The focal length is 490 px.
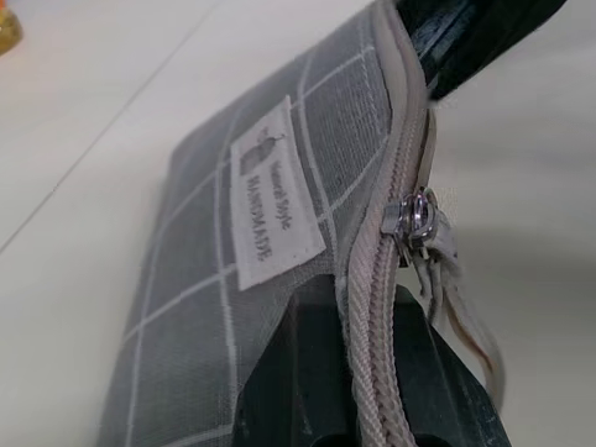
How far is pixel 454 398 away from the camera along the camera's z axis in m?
0.06

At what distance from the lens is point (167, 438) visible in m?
0.12

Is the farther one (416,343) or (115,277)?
(115,277)

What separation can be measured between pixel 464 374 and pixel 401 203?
3.0cm

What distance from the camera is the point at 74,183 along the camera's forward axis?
27.8cm

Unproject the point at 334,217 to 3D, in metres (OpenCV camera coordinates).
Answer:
(0.008, -0.001, 0.112)

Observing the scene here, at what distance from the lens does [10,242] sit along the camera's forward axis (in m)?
0.25

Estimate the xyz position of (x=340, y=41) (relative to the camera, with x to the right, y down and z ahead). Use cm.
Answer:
(1.3, -5.5, 15.0)

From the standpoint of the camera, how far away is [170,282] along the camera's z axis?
159mm

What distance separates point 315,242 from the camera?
11.3 centimetres

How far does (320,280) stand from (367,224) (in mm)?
12

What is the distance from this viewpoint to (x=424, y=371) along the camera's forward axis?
0.06m

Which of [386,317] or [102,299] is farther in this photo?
[102,299]

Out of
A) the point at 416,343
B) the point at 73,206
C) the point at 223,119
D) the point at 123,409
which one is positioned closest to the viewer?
the point at 416,343

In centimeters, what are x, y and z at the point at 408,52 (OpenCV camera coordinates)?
(2.7, -4.1, 11.9)

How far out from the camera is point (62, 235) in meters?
0.24

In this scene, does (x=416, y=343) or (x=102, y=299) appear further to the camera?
(x=102, y=299)

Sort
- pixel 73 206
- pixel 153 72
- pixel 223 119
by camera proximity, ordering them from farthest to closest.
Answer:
pixel 153 72 > pixel 73 206 > pixel 223 119

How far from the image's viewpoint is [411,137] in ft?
0.32

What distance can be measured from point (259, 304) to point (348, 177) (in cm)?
3.7

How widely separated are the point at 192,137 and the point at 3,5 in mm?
410

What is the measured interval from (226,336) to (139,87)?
0.942 ft

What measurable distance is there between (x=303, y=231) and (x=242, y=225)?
2.7 centimetres
